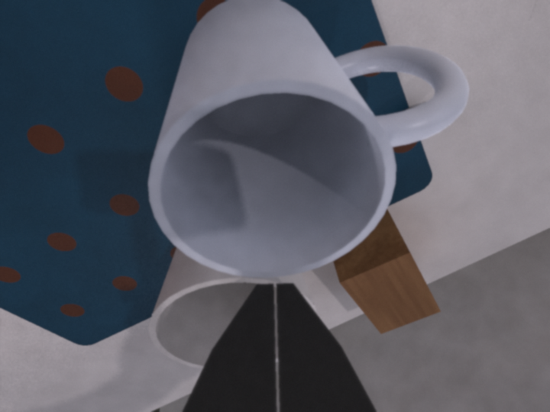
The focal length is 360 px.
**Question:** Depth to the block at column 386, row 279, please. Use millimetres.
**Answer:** Approximately 221 millimetres

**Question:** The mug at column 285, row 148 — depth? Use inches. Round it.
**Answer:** Approximately 7 inches

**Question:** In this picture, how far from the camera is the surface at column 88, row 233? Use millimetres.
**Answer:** Approximately 227 millimetres

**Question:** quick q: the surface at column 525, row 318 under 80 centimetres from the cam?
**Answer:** Yes

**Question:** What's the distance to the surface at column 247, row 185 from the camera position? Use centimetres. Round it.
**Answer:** Approximately 16 centimetres

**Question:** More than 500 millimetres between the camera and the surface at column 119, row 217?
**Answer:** No

